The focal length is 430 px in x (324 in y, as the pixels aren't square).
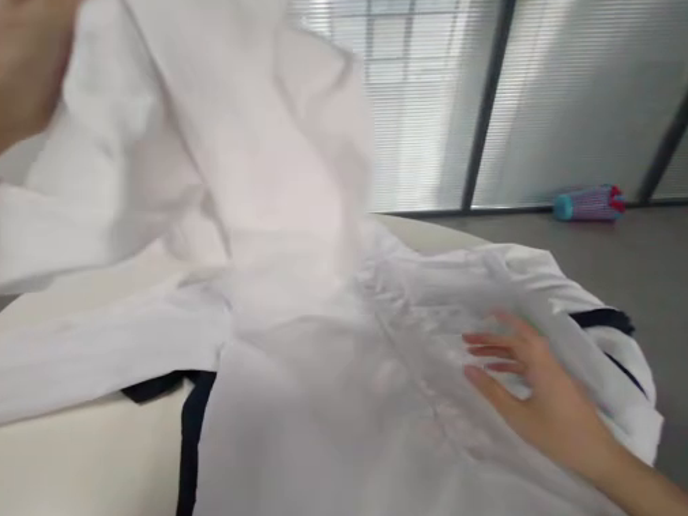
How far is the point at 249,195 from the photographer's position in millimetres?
249

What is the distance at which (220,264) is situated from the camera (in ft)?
0.963

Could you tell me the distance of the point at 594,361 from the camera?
476 mm

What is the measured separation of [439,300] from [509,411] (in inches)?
9.82

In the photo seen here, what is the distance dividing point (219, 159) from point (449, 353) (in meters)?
0.388

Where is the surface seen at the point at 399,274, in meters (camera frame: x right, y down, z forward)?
(0.076, 0.028, 0.636)

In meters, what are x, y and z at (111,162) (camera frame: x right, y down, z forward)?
(-0.108, -0.059, 0.187)

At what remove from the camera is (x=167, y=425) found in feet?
1.376

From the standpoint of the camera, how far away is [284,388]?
0.434 meters

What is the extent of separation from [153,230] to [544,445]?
1.077ft

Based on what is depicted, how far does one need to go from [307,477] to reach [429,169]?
684.0 centimetres

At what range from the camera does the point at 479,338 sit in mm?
411

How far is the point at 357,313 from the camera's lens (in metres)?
0.558

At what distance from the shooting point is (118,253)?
0.190 metres

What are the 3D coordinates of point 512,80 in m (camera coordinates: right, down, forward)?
(0.997, -1.418, 2.618)

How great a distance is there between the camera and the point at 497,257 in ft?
2.269
